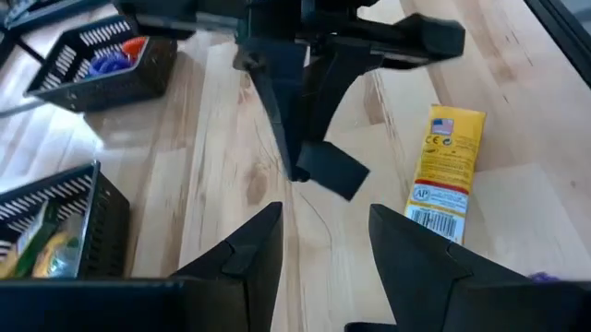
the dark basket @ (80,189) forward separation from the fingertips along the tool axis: 13.6 centimeters.
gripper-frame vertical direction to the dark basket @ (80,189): Down.
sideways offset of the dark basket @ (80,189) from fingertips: Left: 19.7 centimeters.
